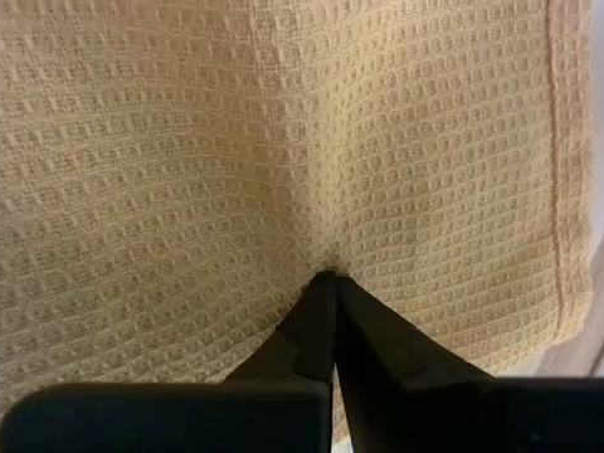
Could you work out the distance between the surface at (448, 146) and the surface at (123, 278) (mm)?
Answer: 97 mm
What's the spatial distance between the surface at (268, 302) and the surface at (447, 86) (mm)?
Answer: Roughly 80 mm in a straight line.
For the surface at (448, 146) and the surface at (136, 318), which is farther from the camera?
Answer: That would be the surface at (448, 146).
I want to know how far the surface at (357, 149) is from the camera. In mm, please.
Answer: Maybe 112 mm.
dist the surface at (357, 149) to the surface at (315, 210) (mm)?
Answer: 21 mm or so.
